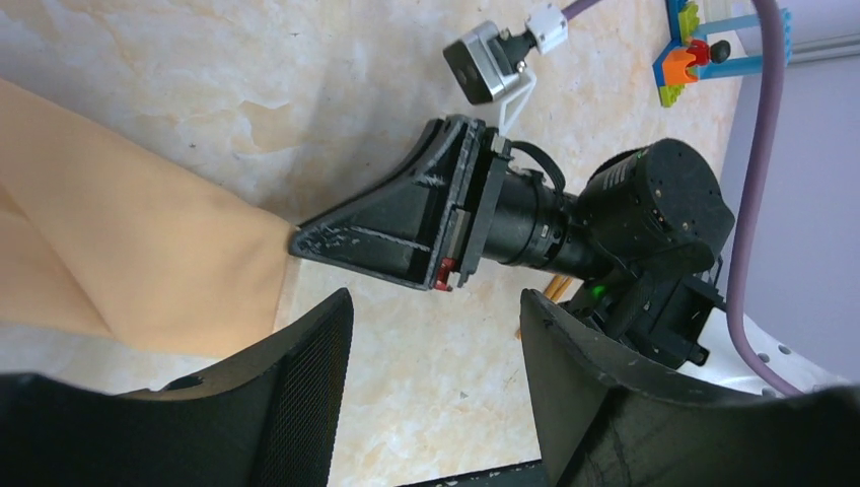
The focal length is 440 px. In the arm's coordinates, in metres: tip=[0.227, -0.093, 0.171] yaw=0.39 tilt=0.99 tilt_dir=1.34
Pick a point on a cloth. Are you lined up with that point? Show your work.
Cloth: pixel (147, 263)
Going straight down, the gripper lands at: (265, 251)
Offset right in the image ≈ -0.065 m
Offset up in the image ≈ 0.003 m
Image right, in the arm's axes = (cos(yaw), sin(yaw)) = (cos(0.39), sin(0.39)) = (0.925, 0.380)
Image up, in the arm's axes = (-sin(yaw), cos(yaw)) = (-0.380, 0.925)
Move = offset right × image right + offset up × image up = -0.065 × (0.925, 0.380) + 0.003 × (-0.380, 0.925) = (-0.061, -0.022) m
Target = tip + move = (0.227, -0.093) + (-0.061, -0.022) = (0.166, -0.115) m
Length of the move = √((-0.061)² + (-0.022)²) = 0.065 m
Lined up (within 0.02 m)? 0.065 ≥ 0.02, so no
